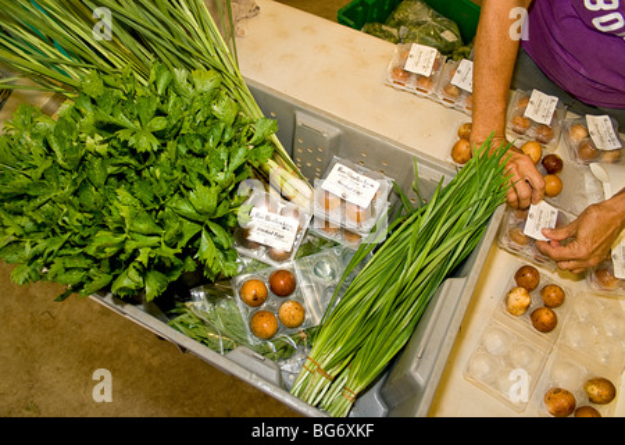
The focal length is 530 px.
[request] Determine whether the plastic egg carton at pixel (515, 346) is positioned at a distance of less than 1000 millimeters from the camera. Return a boolean.
[reply] True
[request] Work out how far the gray plastic crate is from the camera's viewpoint. Answer in mm. Answer in a sentence.
[reply] The z-distance from the camera to the gray plastic crate is 657 millimeters.
[request] Along the viewing direction, how far away is the point at (381, 77) in mm? Answer in a sentence.
[reply] The camera sees the point at (381, 77) at a depth of 1002 millimeters.
[request] how about the white label on package at pixel (350, 185), is it farther than 2000 millimeters from the camera
Return a boolean.
[reply] False
[request] Quick one: depth of the clear plastic bag at pixel (228, 324) in mm? Answer in a sentence.
[reply] From the viewpoint of this photo, the clear plastic bag at pixel (228, 324) is 786 millimeters away.
[request] Looking at this photo, what's the depth of the green onion bundle at pixel (400, 284) in mm? Answer in a sentence.
[reply] By my estimate, the green onion bundle at pixel (400, 284) is 684 millimeters from the camera.
[request] I'd like the distance from the camera to the point at (565, 277). Answer in mm. Answer in a sentence.
[reply] The point at (565, 277) lies at roughly 821 millimeters from the camera.
